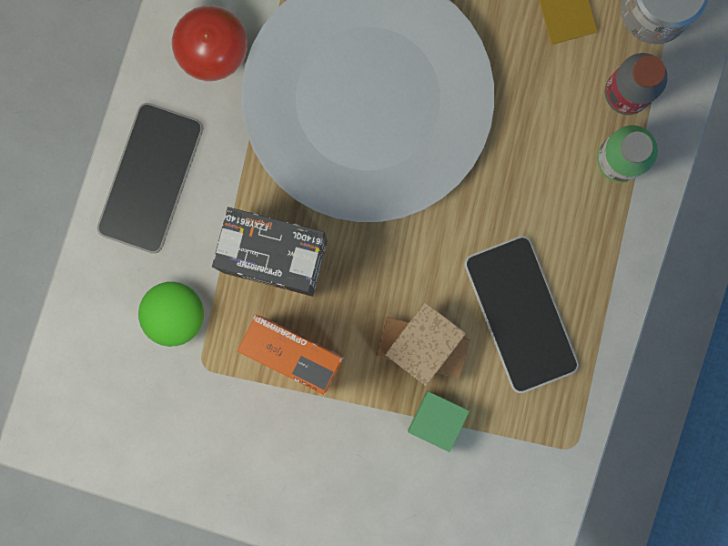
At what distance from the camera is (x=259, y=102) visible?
6.279 ft

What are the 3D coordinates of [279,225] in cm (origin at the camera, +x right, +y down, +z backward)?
(-8.1, -4.6, -176.9)

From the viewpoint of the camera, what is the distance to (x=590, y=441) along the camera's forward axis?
1.917m

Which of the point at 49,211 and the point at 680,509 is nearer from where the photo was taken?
the point at 680,509

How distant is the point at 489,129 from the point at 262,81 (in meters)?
0.240

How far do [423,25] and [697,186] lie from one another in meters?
0.854

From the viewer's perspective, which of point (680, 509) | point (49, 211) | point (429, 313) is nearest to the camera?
point (429, 313)

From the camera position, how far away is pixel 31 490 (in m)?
2.640

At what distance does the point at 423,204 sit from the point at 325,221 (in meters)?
0.106

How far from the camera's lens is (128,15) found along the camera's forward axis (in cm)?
266.7

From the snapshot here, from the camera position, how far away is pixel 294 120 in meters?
1.925

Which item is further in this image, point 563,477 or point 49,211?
point 49,211

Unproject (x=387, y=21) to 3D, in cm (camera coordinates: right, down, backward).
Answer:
(2.4, -26.3, -192.8)

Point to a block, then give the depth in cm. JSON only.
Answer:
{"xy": [438, 421], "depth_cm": 187.1}

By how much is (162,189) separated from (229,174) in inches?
2.83

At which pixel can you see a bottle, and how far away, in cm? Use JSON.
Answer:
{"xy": [627, 154], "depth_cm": 181.5}

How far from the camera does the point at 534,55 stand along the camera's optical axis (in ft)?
6.343

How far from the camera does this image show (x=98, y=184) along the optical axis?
75.91 inches

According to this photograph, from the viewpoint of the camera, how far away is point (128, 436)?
1917 mm
